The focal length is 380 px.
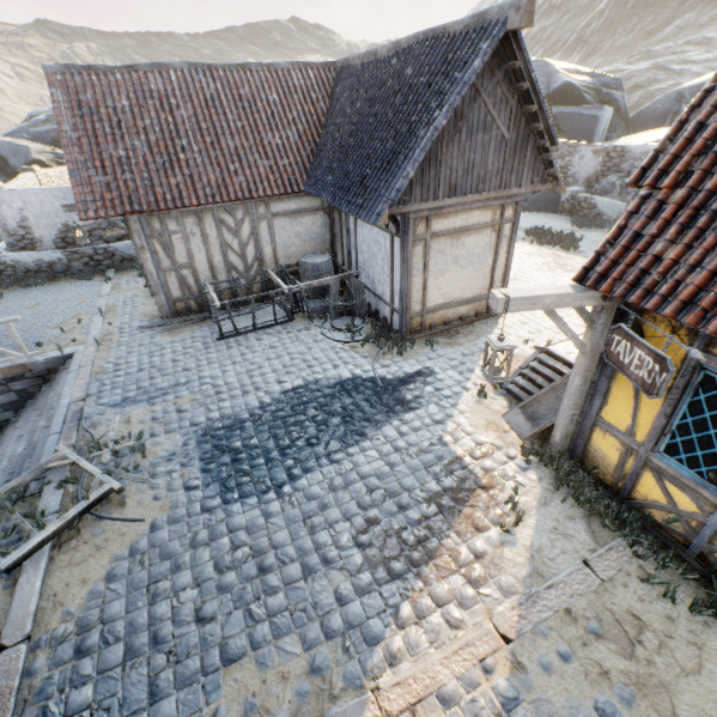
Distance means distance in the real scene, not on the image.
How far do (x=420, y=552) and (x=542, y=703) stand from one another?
1748 millimetres

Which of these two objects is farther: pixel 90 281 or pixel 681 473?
pixel 90 281

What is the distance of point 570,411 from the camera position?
5511 millimetres

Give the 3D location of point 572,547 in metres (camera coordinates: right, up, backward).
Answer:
(2.70, -2.38, -4.90)

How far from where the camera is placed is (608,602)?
172 inches

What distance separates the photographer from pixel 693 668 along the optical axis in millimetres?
3856

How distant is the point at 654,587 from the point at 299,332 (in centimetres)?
801

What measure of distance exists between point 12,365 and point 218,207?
20.4 ft

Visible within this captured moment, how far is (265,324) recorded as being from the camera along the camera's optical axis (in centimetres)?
1001

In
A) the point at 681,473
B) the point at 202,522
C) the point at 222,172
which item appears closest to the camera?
the point at 681,473

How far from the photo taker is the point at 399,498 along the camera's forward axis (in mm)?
5601

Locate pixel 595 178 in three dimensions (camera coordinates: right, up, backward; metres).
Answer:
(10.74, 8.16, -17.38)

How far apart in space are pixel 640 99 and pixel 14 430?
155 ft

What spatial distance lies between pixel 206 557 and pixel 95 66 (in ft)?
39.4

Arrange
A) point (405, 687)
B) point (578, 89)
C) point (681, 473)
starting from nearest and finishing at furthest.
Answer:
1. point (405, 687)
2. point (681, 473)
3. point (578, 89)

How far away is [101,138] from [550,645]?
12.8 m

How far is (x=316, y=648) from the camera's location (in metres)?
4.10

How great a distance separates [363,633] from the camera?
165 inches

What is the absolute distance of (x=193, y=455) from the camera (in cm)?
646

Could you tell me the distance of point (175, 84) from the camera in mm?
10115

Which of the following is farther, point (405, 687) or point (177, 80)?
point (177, 80)

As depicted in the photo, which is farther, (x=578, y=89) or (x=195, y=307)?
(x=578, y=89)

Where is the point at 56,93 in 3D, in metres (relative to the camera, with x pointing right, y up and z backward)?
(-7.40, 6.49, -9.21)
